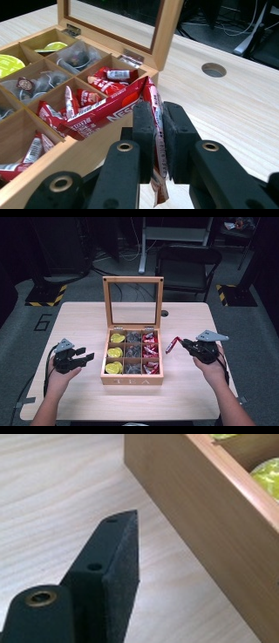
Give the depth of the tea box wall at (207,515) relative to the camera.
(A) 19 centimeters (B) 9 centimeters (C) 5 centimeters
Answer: A
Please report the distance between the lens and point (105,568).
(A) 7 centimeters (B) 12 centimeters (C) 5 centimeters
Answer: A
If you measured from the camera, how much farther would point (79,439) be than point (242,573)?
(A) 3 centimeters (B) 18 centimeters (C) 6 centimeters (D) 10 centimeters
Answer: D
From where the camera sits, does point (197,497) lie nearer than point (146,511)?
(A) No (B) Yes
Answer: B
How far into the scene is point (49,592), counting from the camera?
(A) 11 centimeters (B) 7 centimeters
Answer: B
